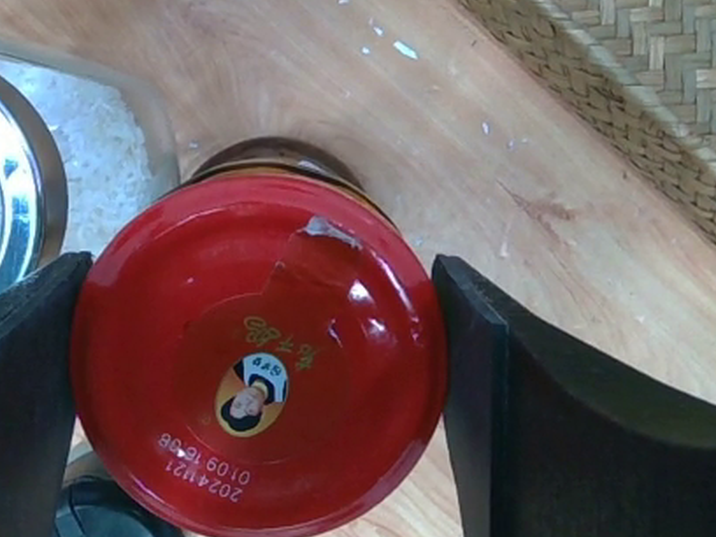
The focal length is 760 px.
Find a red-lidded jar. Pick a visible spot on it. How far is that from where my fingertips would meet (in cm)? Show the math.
Where the fingertips would meet: pixel (262, 276), depth ≈ 14.9 cm
Red-lidded jar: pixel (260, 329), depth ≈ 12.4 cm
Forward = object depth - fingertip depth = 12.4 - 14.9 = -2.5 cm
Right of the fingertips ≈ 0.1 cm
Down from the fingertips ≈ 0.5 cm
Total distance = √(forward² + right² + down²) = √((-2.5)² + 0.1² + 0.5²) = 2.6 cm
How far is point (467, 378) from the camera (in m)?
0.115
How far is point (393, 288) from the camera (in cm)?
12.3
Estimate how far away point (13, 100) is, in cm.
16.0
